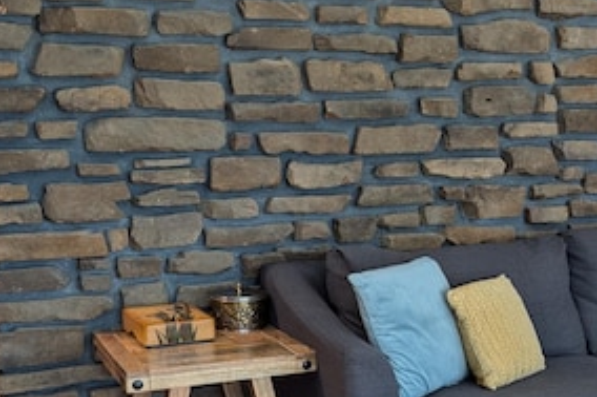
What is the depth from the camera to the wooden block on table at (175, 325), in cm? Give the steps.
Edge pixels: (122, 328), (215, 320)
Real size across the view ~ 28.1 cm
Apparent size = sqrt((215 - 122)**2 + (328 - 320)**2) = 93 px
Focal length ~ 1020 px
Depth = focal length * real size / apparent size = 1020 * 28.1 / 93 = 308.2 cm
